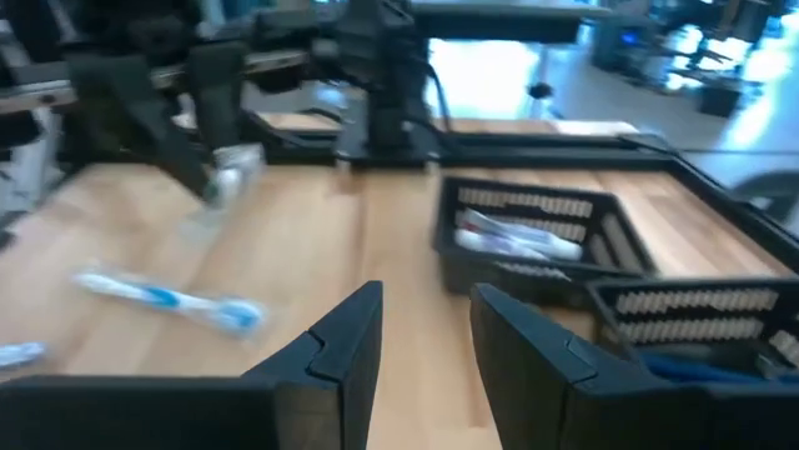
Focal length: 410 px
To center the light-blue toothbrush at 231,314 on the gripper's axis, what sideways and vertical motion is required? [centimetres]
12.8 centimetres left / 10.3 centimetres down
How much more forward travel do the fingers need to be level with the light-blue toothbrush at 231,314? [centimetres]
15.1 centimetres
